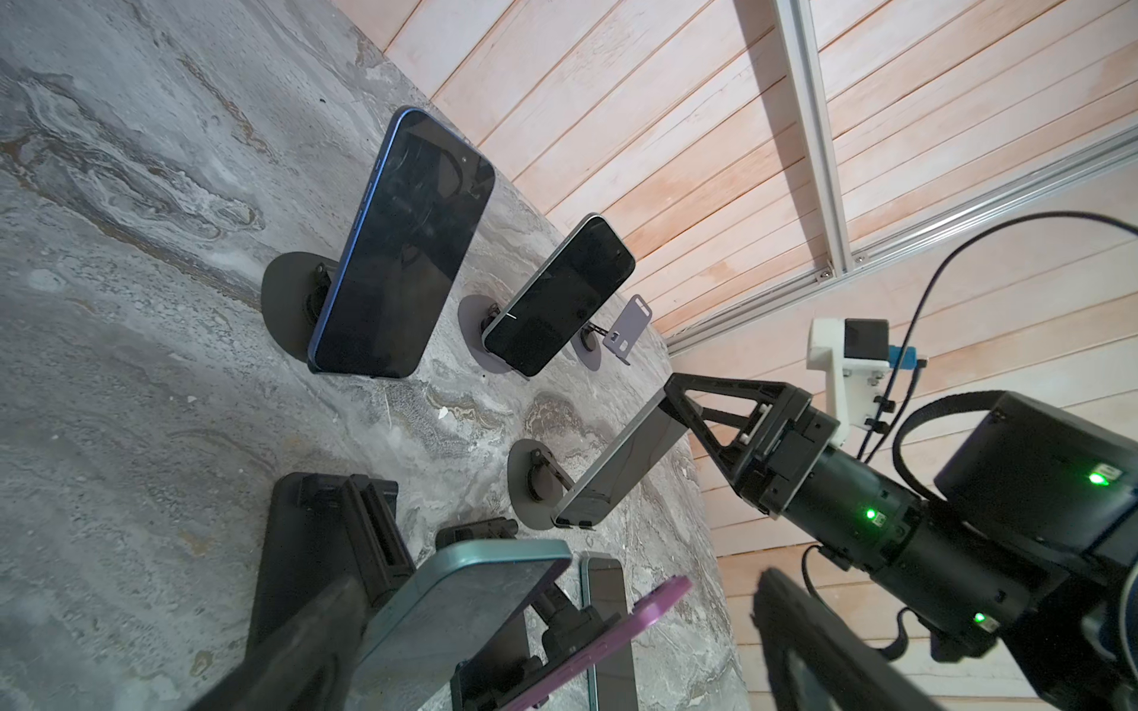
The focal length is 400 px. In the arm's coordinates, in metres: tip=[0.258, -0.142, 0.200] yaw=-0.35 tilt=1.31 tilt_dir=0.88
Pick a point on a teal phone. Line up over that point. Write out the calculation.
Teal phone: at (480, 581)
Spot straight below the gripper: (408, 617)
Offset right in the image ≈ 0.016 m
Offset up in the image ≈ 0.010 m
Image right, in the arm's axes = (cos(yaw), sin(yaw)) = (cos(-0.35), sin(-0.35)) = (0.939, -0.343)
Image up, in the arm's axes = (-sin(yaw), cos(yaw)) = (0.343, 0.939)
Move = offset right * image right + offset up * image up = 0.016 * (0.939, -0.343) + 0.010 * (0.343, 0.939) = (0.018, 0.004) m
New position = tip + move = (0.258, -0.142) + (0.018, 0.004) = (0.276, -0.138) m
Distance to move = sqrt(0.018^2 + 0.004^2) = 0.018 m
Already lined up (within 0.02 m)? 0.018 < 0.02, so yes
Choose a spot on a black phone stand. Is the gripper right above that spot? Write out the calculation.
Black phone stand: at (298, 275)
Spot straight below the gripper: (408, 617)
Offset right in the image ≈ -0.057 m
Offset up in the image ≈ 0.190 m
Image right, in the arm's axes = (cos(yaw), sin(yaw)) = (cos(-0.35), sin(-0.35)) = (0.939, -0.343)
Image up, in the arm's axes = (-sin(yaw), cos(yaw)) = (0.343, 0.939)
Move = offset right * image right + offset up * image up = -0.057 * (0.939, -0.343) + 0.190 * (0.343, 0.939) = (0.012, 0.198) m
New position = tip + move = (0.258, -0.142) + (0.012, 0.198) = (0.270, 0.056) m
Distance to move = sqrt(0.012^2 + 0.198^2) = 0.198 m
Lined up (within 0.02 m)? 0.198 >= 0.02, so no
